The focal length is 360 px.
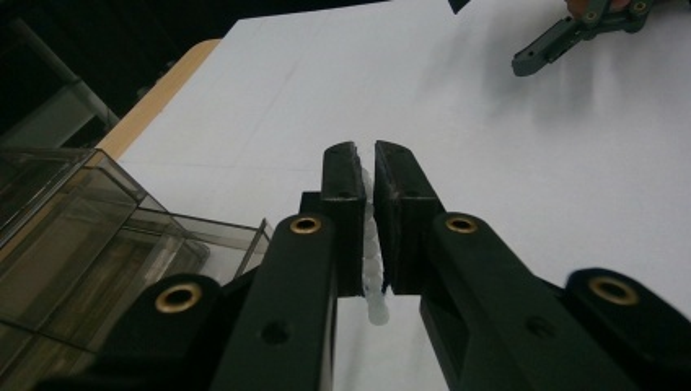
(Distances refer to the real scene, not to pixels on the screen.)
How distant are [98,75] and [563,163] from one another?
6.960ft

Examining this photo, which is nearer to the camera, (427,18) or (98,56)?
(427,18)

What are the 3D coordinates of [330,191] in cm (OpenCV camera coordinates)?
(-0.4, -0.1, 8.7)

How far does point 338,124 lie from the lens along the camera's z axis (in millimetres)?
307

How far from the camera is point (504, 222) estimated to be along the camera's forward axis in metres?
0.21

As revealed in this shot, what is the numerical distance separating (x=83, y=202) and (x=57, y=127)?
1595mm

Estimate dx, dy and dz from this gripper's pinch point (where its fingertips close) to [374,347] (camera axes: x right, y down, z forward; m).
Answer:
(0.010, 0.083, 0.075)

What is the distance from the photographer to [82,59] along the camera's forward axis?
1.67 m

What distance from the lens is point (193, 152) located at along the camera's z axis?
33.9cm

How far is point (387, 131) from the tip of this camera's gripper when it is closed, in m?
0.19

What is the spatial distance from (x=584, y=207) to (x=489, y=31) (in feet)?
0.70

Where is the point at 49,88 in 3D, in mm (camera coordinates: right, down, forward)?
(-1174, -425, 1391)

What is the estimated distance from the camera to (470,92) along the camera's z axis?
289mm

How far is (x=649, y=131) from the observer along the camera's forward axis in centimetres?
22.1

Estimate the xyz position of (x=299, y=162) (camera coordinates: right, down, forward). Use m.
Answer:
(-0.038, -0.028, 0.289)

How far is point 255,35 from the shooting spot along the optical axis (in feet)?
1.57

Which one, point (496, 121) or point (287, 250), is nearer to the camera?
point (287, 250)

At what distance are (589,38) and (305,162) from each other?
212 mm

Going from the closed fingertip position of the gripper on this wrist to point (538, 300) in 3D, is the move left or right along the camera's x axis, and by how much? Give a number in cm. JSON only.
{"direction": "right", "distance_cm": 2.7}

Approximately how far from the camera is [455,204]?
0.23m

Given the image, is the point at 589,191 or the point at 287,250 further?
the point at 589,191

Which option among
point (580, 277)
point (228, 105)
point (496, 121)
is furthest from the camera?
point (228, 105)

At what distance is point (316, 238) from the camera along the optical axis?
74 millimetres

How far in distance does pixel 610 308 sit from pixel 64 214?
205 millimetres

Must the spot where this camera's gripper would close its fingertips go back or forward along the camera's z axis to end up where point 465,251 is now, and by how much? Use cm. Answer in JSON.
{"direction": "back", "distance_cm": 3.8}

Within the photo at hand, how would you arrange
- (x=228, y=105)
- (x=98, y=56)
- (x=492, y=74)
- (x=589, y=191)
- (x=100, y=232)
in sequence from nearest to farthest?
(x=100, y=232) < (x=589, y=191) < (x=492, y=74) < (x=228, y=105) < (x=98, y=56)

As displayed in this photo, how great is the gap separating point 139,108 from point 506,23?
0.44 m
